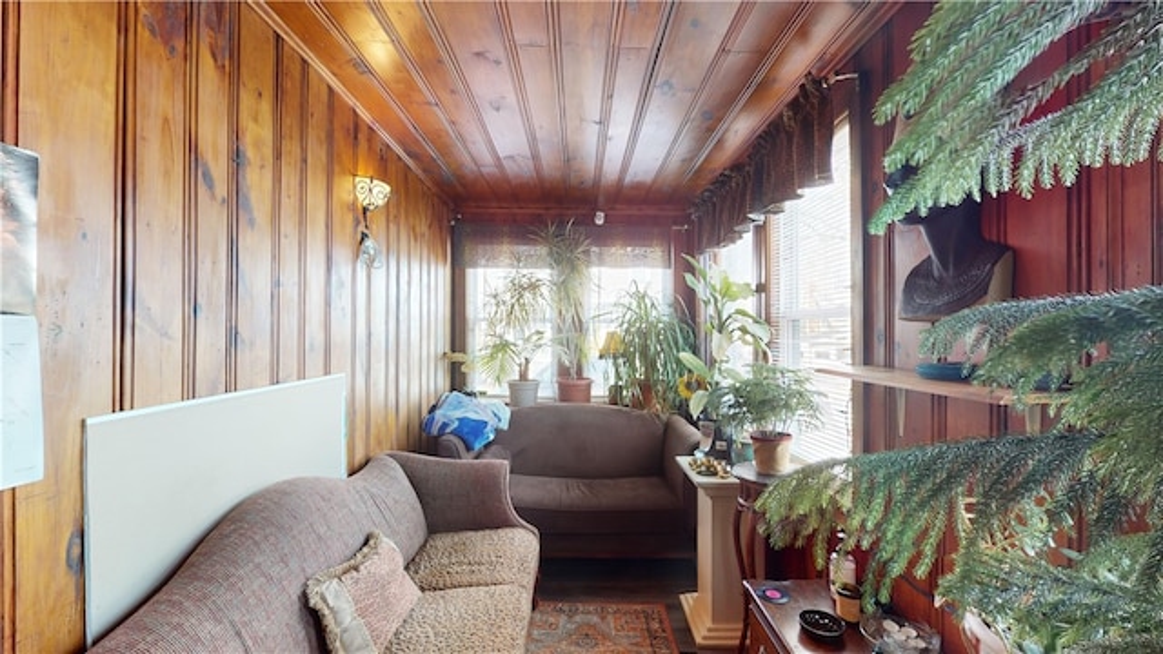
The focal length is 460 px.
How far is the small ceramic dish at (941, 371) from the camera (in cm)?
114.5
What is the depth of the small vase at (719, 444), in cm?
258.6
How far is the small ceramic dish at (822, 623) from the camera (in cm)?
131.5
